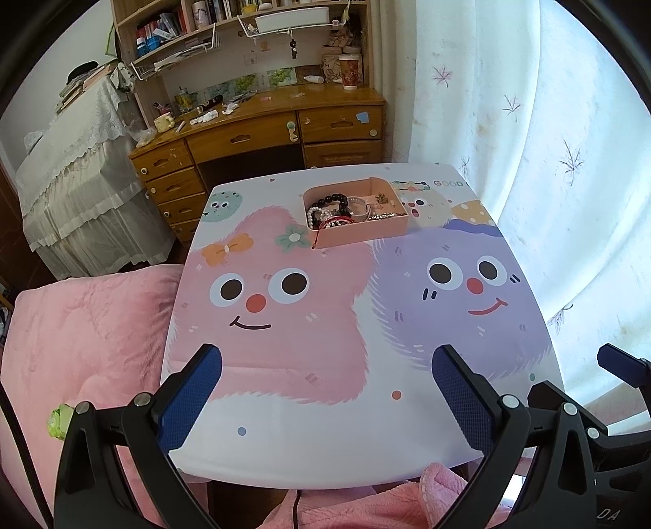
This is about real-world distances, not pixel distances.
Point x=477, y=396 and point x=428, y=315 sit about 0.30 metres from each other.
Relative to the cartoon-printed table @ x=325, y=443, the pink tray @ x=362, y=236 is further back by 0.17 metres.
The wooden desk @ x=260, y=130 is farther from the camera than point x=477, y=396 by 0.79 metres.
